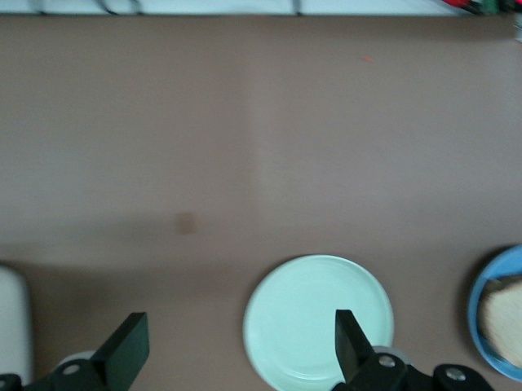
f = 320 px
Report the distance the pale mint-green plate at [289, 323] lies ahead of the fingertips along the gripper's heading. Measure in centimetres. 26.3 cm
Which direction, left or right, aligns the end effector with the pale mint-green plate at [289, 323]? right
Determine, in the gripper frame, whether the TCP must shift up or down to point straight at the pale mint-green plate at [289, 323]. down
